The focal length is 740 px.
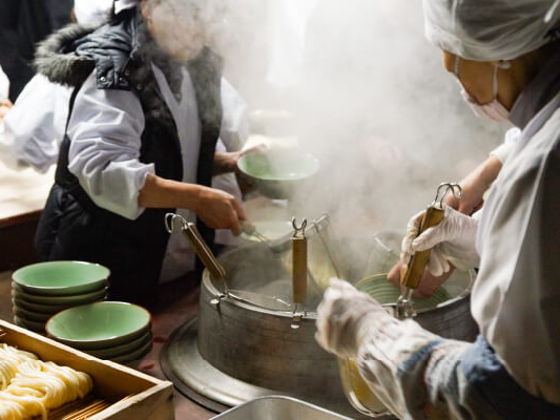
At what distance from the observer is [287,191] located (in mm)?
2744

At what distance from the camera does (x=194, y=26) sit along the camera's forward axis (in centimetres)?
267

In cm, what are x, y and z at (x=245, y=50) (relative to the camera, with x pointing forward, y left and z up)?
(347, 16, 74)

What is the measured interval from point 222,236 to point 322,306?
6.07ft

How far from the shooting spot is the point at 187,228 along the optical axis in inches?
80.6

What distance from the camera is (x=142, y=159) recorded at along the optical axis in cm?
277

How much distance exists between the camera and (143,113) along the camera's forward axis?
2.71 meters

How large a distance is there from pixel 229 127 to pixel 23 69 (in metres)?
2.98

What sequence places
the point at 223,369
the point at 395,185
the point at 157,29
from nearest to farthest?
the point at 223,369 → the point at 157,29 → the point at 395,185

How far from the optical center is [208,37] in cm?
280

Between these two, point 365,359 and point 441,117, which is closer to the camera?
point 365,359

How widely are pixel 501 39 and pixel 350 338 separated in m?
0.62

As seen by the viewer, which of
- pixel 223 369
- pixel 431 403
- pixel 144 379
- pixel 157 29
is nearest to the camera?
pixel 431 403

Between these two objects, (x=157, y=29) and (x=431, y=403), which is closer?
(x=431, y=403)

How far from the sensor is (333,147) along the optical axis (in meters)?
3.50

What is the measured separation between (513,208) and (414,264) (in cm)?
67

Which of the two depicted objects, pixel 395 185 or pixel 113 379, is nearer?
pixel 113 379

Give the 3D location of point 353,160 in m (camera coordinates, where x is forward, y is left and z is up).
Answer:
(3.35, -0.33, 0.22)

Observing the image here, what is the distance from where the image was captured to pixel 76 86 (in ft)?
8.90

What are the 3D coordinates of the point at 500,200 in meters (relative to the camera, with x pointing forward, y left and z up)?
(1.19, -0.35, 0.02)

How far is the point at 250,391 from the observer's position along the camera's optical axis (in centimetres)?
195

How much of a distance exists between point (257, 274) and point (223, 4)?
1.15 m

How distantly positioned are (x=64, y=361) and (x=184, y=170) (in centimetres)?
125
